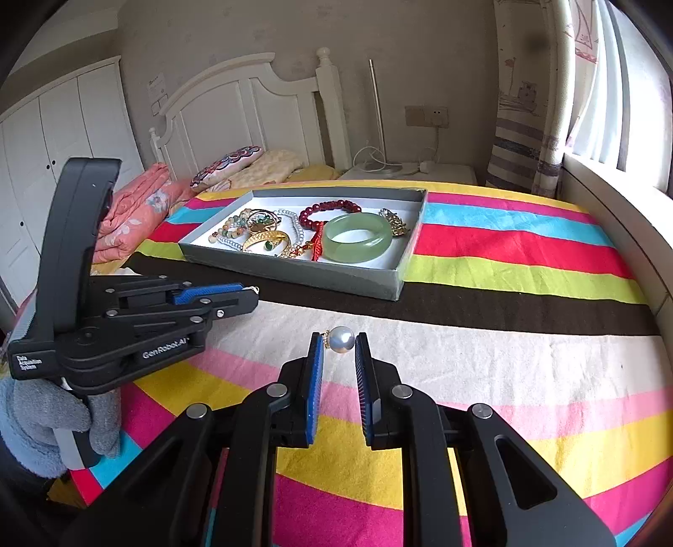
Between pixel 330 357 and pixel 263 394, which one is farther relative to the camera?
pixel 330 357

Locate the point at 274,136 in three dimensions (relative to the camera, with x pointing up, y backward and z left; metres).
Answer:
(0.699, -1.115, 0.317)

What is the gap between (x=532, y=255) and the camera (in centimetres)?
21.9

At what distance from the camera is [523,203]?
1.021 feet

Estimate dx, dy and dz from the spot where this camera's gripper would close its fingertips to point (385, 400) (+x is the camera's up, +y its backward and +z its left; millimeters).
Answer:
(-2, 55, -14)

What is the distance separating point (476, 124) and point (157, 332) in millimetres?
1126

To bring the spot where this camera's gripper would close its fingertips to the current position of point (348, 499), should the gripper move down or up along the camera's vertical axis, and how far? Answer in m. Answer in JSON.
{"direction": "down", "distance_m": 0.079}

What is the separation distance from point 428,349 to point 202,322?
0.472 ft

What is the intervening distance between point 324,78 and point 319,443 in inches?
45.72

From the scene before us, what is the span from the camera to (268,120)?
1.068 m

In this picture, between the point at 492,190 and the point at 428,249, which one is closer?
the point at 428,249

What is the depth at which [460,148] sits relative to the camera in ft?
2.887

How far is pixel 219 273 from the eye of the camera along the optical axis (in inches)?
11.09

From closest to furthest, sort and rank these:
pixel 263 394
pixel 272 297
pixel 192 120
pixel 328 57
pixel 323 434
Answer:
pixel 263 394 < pixel 323 434 < pixel 272 297 < pixel 328 57 < pixel 192 120

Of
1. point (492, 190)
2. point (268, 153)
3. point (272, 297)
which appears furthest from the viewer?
point (268, 153)

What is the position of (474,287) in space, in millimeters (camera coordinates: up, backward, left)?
(-8, -202, -118)

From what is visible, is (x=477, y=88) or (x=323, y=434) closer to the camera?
(x=323, y=434)

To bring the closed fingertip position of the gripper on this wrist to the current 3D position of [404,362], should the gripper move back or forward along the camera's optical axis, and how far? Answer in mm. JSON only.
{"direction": "forward", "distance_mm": 33}

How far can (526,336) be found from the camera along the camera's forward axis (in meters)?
0.153

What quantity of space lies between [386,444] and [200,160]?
180.0cm

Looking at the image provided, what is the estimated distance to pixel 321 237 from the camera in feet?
0.851

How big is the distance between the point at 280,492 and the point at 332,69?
3.952 ft

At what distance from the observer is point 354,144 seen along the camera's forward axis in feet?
3.436

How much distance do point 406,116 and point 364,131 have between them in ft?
0.642

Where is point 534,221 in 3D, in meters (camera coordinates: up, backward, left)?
(0.076, -0.269, -0.264)

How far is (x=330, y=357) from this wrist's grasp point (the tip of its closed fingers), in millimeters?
50

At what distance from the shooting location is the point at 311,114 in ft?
3.232
